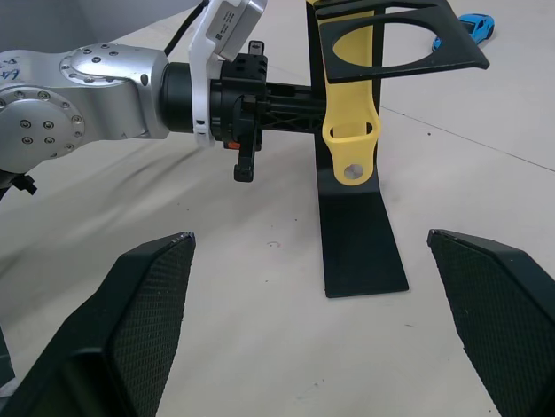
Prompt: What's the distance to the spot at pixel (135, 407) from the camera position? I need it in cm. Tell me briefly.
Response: The distance from the camera to the spot at pixel (135, 407) is 6.3 cm.

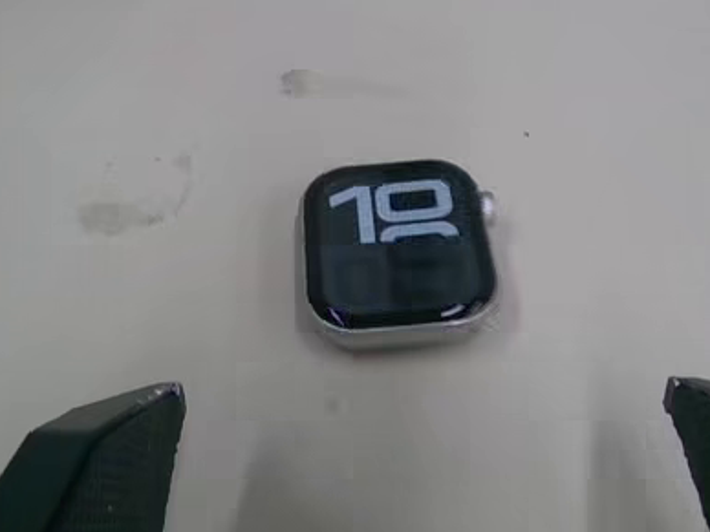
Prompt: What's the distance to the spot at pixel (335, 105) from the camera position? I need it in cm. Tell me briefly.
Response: The distance from the camera to the spot at pixel (335, 105) is 17.7 cm.

